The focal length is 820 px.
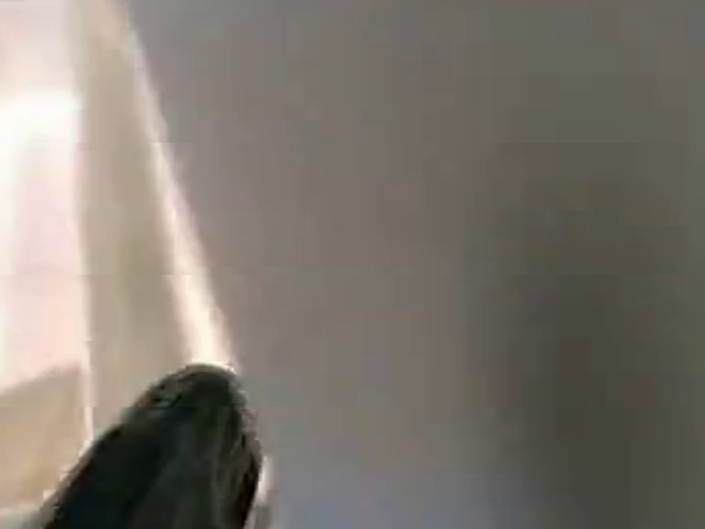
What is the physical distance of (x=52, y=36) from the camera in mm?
282

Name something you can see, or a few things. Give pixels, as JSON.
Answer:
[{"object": "standing leg", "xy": [507, 259]}]

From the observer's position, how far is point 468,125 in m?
0.045

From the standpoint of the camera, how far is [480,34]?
1.69 inches

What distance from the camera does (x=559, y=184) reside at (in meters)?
0.047
